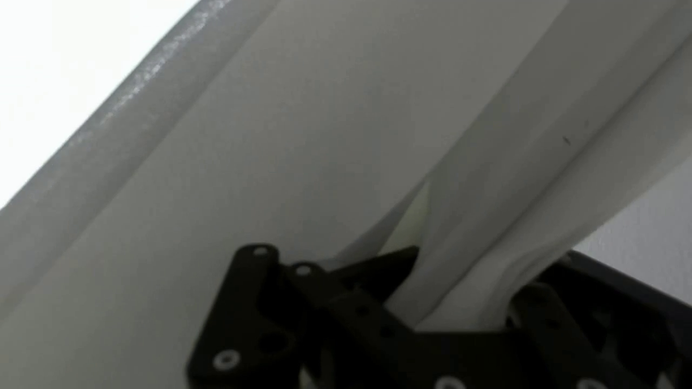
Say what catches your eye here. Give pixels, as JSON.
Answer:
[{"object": "blinds", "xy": [270, 151]}]

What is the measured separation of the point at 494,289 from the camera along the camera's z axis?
0.336ft

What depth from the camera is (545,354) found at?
0.077 meters

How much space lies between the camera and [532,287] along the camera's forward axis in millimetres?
102

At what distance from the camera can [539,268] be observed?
0.111 m

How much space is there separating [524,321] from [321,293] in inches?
1.93

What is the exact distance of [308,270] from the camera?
4.56 inches

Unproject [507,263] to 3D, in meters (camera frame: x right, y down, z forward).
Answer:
(0.044, 0.019, 0.110)

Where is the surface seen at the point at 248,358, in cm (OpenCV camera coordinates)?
(-2.1, 3.5, 8.4)

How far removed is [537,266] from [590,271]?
17mm

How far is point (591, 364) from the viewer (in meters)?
0.074

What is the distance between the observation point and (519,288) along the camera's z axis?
10.1 cm

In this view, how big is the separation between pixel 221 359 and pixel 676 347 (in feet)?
0.331

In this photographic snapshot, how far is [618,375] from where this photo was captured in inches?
2.85
